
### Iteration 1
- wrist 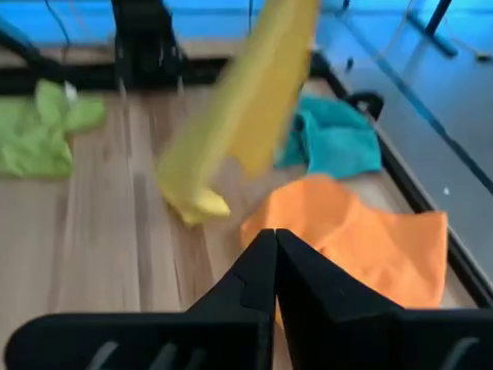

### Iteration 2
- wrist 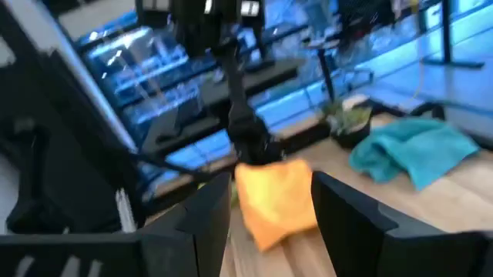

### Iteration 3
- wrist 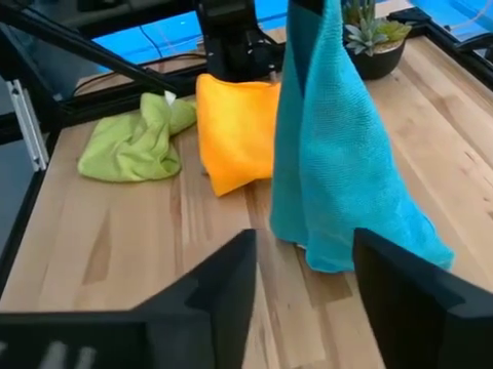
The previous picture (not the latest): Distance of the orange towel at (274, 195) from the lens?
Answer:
It's roughly 0.481 m from the lens.
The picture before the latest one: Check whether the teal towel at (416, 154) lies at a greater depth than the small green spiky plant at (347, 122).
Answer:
no
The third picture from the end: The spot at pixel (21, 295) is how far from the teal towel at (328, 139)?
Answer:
They're about 0.466 m apart.
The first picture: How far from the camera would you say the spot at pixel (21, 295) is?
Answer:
That's 0.369 m.
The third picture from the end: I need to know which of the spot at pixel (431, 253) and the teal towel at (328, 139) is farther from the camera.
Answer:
The teal towel at (328, 139) sits farther back.
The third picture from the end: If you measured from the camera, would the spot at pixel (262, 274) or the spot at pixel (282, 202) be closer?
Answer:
The spot at pixel (262, 274) is in front.
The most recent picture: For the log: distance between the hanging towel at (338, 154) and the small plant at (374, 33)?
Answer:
Roughly 0.376 m in a straight line.
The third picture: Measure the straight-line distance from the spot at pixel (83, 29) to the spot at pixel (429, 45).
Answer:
Estimated: 0.792 m.
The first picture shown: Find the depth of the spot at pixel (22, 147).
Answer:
The spot at pixel (22, 147) sits about 0.479 m away.
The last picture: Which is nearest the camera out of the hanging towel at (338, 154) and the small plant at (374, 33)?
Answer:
the hanging towel
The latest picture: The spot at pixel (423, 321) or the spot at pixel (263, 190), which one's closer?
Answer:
That would be the spot at pixel (423, 321).
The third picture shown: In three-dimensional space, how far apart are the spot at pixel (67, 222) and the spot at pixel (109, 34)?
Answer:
Roughly 0.619 m.
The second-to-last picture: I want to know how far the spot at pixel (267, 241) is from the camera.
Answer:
The spot at pixel (267, 241) sits about 0.425 m away.
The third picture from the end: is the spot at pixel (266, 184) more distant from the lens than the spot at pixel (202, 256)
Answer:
yes
